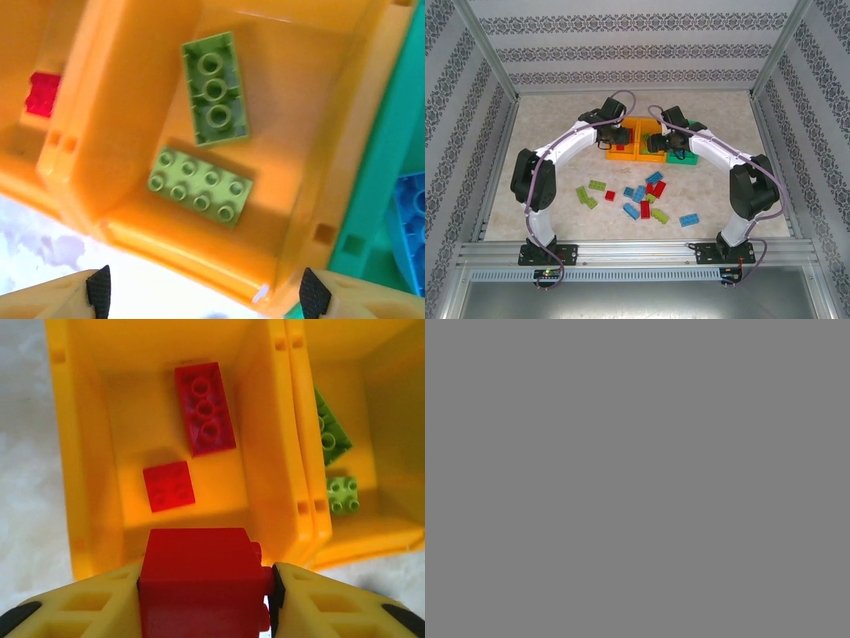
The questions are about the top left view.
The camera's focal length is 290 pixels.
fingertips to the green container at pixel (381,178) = 7.0 cm
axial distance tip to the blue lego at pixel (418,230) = 5.0 cm
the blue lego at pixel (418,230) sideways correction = right 10.8 cm
